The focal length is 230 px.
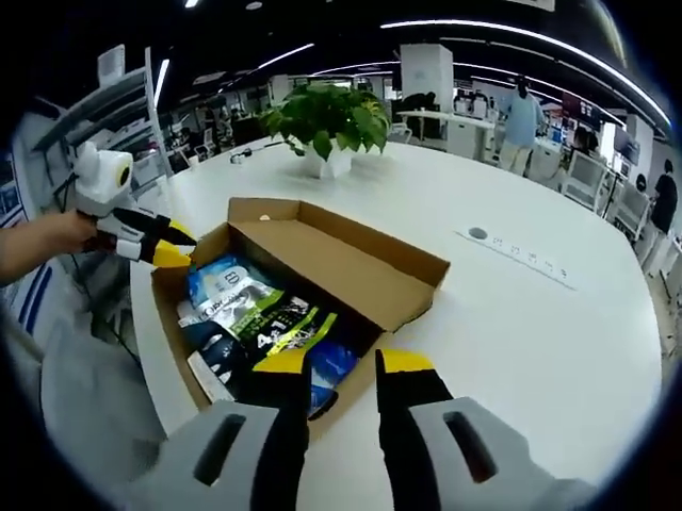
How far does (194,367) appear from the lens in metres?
0.160

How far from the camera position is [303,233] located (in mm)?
356

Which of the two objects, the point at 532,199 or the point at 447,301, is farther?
the point at 532,199

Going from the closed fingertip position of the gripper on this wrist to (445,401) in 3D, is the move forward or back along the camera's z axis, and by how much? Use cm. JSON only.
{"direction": "back", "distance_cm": 6.8}

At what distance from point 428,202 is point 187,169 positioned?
1.487 m

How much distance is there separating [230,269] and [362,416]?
0.875 feet

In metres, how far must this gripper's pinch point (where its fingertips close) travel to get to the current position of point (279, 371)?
0.060

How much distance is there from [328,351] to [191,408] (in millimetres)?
199

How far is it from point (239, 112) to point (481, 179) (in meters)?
6.475

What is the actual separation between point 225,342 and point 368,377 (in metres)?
0.151

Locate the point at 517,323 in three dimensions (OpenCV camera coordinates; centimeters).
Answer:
(24.3, 10.0, 23.0)

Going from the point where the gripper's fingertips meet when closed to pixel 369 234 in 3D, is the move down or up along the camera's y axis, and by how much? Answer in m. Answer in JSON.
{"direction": "up", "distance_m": 0.081}

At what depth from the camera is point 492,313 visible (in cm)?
25.1

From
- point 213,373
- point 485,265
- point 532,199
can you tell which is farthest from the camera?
point 532,199

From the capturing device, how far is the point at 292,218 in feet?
1.393

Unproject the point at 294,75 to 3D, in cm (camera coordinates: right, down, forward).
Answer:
(-137.0, -509.5, 490.3)

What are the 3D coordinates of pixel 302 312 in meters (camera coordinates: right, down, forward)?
(-0.039, 0.060, 0.214)

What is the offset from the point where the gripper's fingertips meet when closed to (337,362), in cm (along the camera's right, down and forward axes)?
(-1.6, 4.1, 5.0)

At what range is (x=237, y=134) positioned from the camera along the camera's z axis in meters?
2.384

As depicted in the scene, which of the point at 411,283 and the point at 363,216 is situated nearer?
the point at 411,283

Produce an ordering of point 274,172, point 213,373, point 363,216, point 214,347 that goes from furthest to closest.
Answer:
point 274,172, point 363,216, point 214,347, point 213,373

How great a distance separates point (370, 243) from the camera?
339 mm

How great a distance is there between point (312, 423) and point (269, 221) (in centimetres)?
31.5

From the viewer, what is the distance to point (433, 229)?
0.411 metres

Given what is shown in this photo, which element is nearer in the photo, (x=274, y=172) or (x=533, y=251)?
(x=533, y=251)

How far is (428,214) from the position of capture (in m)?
0.455

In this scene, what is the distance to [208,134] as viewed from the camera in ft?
13.190
